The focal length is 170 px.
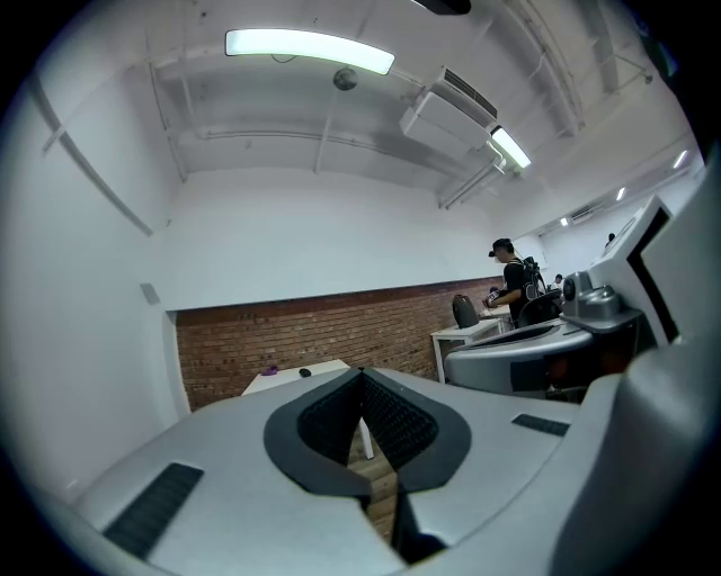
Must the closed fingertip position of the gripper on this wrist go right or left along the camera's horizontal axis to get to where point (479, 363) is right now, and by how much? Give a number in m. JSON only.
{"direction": "right", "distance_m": 0.058}

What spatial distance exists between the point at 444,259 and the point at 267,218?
2431mm

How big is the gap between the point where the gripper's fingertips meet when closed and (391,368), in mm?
1987

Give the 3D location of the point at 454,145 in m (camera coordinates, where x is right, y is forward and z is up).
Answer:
(1.119, 1.498, 1.637)

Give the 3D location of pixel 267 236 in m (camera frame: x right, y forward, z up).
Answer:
(-0.933, 1.597, 0.502)

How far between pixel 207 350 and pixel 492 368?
200.6cm

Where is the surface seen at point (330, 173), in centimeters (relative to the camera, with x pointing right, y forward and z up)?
(-38.5, 210.0, 155.2)

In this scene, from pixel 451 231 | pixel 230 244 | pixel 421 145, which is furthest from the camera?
pixel 451 231

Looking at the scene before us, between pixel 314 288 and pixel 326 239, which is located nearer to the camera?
pixel 314 288

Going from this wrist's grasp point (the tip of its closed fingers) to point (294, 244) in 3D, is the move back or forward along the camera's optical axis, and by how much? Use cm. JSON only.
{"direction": "forward", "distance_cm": 157.1}

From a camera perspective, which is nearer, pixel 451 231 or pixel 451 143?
pixel 451 143

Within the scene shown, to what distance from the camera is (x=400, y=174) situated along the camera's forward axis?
2360mm

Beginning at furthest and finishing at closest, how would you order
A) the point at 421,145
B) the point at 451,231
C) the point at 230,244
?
the point at 451,231, the point at 421,145, the point at 230,244

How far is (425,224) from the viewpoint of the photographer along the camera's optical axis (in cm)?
247.5

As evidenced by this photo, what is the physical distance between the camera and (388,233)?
84.76 inches

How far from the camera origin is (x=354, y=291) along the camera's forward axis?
1.783m

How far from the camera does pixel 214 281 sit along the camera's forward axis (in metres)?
1.315

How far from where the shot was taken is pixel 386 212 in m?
2.256

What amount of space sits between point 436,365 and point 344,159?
302.2 centimetres

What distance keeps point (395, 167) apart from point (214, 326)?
9.941ft

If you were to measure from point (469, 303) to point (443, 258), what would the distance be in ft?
2.551

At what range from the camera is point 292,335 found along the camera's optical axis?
5.207 feet

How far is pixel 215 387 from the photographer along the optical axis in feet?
3.906

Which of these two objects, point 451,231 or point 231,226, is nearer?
point 231,226

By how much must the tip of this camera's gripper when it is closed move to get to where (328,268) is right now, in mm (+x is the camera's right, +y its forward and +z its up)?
(-320, 1634, 233)

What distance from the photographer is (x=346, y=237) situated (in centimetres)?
191.3

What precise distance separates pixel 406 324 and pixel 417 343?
0.296 meters
